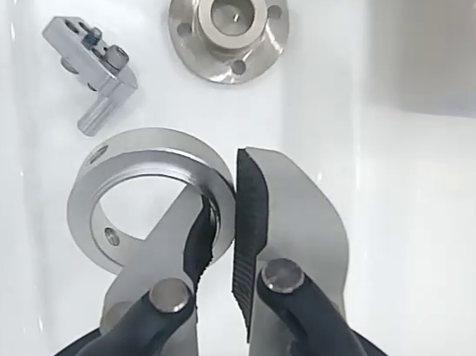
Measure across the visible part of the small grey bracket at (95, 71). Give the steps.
Real size ≈ 4.5 cm
Edge pixels: (75, 17), (111, 114)
Size in pixels = √((111 − 75)² + (114 − 17)²) = 103 px
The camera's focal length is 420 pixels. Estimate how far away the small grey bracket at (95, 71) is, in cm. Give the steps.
Depth = focal length × real size ÷ size in pixels = 420 × 4.5 ÷ 103 = 18.3 cm
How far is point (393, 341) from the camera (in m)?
0.23
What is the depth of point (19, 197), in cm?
20.2
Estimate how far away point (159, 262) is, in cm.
9.5
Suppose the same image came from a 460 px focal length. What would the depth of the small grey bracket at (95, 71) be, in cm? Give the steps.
Depth = focal length × real size ÷ size in pixels = 460 × 4.5 ÷ 103 = 20.1 cm
